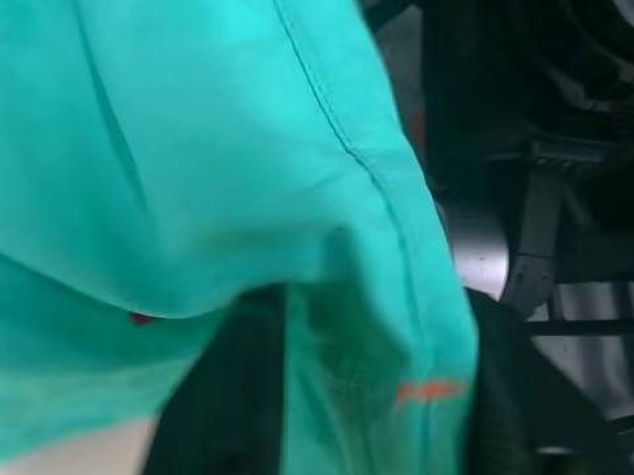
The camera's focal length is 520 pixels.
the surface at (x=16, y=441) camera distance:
160 mm
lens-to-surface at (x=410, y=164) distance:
84 mm
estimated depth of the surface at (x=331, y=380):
91 mm
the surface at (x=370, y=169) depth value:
82 mm
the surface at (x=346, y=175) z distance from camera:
81 mm
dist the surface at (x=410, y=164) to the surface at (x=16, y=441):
155 mm
